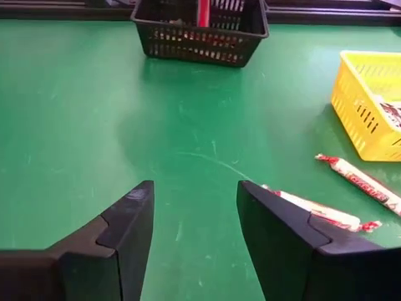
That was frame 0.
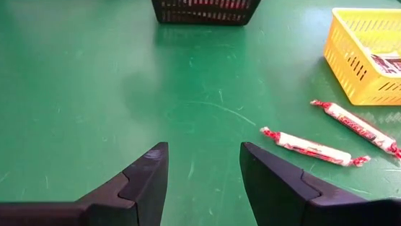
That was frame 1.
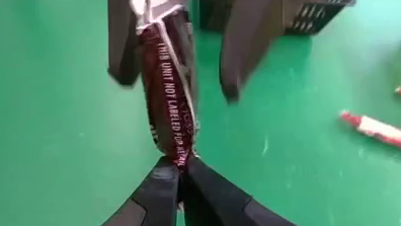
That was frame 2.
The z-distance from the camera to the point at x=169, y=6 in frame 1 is 12.4 inches.
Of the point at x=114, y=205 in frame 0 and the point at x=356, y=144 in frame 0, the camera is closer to the point at x=114, y=205 in frame 0.
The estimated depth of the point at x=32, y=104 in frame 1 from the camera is 9.1 inches.
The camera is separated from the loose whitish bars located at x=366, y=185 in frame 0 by 9.7 inches.
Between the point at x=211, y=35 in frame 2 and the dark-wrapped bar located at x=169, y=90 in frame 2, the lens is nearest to the dark-wrapped bar located at x=169, y=90 in frame 2.
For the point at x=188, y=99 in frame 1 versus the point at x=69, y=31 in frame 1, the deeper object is the point at x=69, y=31 in frame 1.
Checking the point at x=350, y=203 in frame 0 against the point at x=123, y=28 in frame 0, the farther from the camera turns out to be the point at x=123, y=28 in frame 0.
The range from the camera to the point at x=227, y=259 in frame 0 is 7.9 inches.
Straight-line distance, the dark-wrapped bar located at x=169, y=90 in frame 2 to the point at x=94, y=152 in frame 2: 7.2 inches.
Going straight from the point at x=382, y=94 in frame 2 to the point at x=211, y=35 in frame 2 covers 7.0 inches.
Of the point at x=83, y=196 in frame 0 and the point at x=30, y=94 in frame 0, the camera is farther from the point at x=30, y=94 in frame 0.
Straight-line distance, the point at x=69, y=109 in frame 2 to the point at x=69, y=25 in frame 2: 4.6 inches.
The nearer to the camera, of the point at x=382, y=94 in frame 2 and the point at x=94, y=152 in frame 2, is the point at x=94, y=152 in frame 2.
